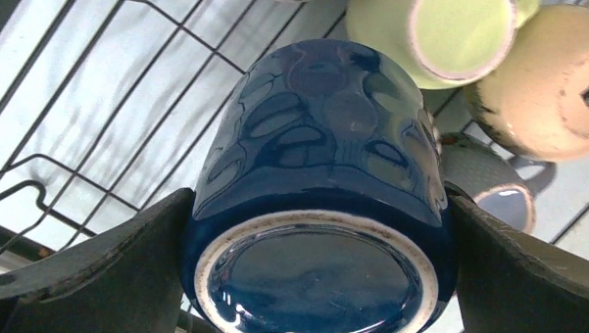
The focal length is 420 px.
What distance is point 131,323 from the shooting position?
0.09 meters

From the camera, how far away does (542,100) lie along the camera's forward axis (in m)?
0.23

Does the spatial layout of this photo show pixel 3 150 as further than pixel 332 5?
Yes

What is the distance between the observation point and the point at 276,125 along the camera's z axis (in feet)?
0.40

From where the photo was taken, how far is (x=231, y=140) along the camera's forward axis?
0.415ft

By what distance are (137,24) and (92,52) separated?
0.04 metres

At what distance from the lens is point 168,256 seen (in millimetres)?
113

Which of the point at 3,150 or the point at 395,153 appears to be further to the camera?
the point at 3,150

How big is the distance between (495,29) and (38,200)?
0.34m

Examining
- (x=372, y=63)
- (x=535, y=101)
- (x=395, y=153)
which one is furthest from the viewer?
(x=535, y=101)

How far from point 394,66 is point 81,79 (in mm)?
256

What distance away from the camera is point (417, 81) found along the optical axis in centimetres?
22.0

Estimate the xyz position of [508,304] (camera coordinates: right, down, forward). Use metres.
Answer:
(0.049, 0.031, 0.093)

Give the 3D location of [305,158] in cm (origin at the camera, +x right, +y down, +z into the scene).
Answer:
(0.3, -0.2, 10.9)

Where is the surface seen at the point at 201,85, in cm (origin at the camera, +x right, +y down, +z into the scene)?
(-7.0, -6.1, 32.4)

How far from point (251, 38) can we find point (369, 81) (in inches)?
7.83

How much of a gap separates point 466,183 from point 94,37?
10.50 inches

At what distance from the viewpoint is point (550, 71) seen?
222 mm

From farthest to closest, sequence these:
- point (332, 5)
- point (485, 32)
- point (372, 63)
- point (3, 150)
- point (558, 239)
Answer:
point (558, 239)
point (3, 150)
point (332, 5)
point (485, 32)
point (372, 63)

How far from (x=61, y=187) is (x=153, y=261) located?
0.923 feet

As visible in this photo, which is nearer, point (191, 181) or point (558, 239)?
point (191, 181)

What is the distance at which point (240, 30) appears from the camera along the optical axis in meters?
0.31

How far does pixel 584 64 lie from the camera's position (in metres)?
0.22
